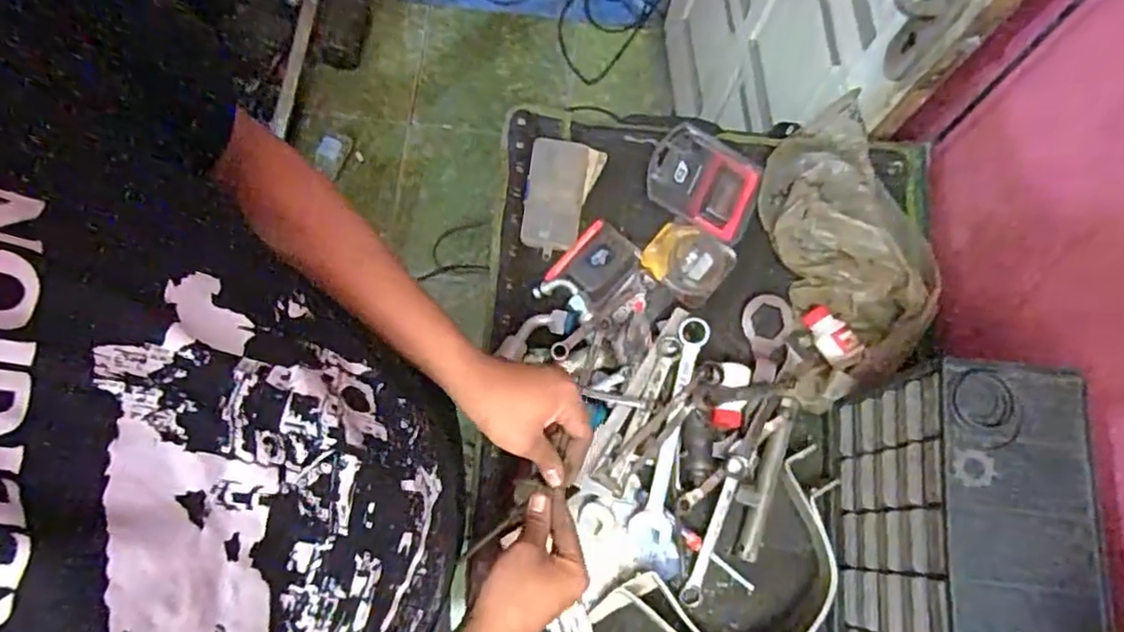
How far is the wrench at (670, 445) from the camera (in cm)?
71.9
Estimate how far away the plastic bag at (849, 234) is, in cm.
75.3
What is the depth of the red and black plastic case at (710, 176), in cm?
80.4
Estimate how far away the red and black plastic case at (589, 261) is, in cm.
77.1
